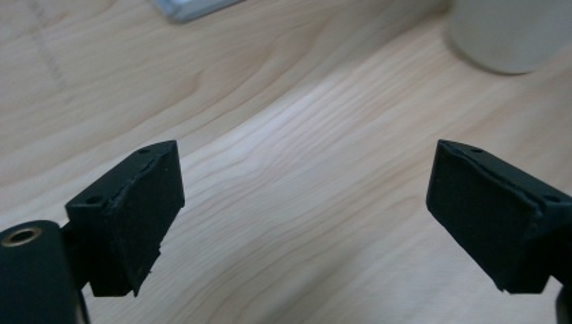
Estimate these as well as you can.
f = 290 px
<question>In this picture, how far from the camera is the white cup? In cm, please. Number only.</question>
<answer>17.1</answer>
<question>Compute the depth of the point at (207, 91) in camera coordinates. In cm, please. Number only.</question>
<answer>16.9</answer>
